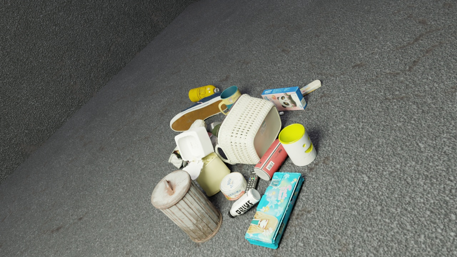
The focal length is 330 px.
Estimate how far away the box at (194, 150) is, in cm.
106.3
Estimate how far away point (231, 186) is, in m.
1.033
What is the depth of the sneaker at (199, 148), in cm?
119.1
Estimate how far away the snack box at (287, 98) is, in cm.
122.9
